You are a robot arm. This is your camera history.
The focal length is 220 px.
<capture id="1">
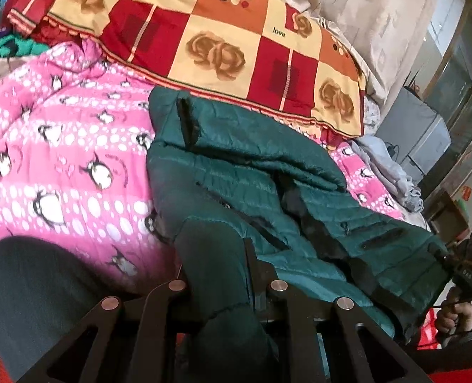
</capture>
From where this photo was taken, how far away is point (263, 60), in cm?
By my estimate, point (263, 60) is 67.4 centimetres from the camera.
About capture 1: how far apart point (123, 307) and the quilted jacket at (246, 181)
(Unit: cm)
Straight-line distance, point (123, 307) to the quilted jacket at (246, 181): 27.4 centimetres.
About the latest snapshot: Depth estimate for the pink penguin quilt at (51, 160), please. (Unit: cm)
Seen from the camera, the pink penguin quilt at (51, 160) lies at a depth of 22.6 centimetres.
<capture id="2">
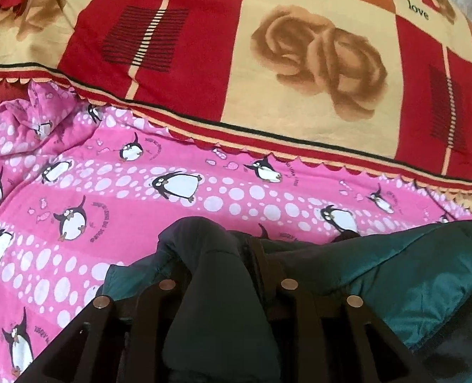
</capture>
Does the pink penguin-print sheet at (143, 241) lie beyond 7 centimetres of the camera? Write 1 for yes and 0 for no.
1
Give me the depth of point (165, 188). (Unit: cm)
In camera coordinates, point (165, 188) has a depth of 22.2 centimetres.
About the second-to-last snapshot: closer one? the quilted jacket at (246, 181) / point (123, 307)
Comparing how far the quilted jacket at (246, 181) and point (123, 307) are from the camera, the nearer is point (123, 307).
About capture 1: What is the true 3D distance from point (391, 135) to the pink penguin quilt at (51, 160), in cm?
The real-world distance between point (391, 135) and the pink penguin quilt at (51, 160) is approximately 160.8 centimetres.
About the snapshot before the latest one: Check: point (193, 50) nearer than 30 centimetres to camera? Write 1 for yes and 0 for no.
0
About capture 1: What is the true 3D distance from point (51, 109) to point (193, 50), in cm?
Point (51, 109) and point (193, 50) sit about 47.6 centimetres from each other.
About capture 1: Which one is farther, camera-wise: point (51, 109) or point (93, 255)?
Between point (51, 109) and point (93, 255), the greater distance from the camera belongs to point (51, 109).
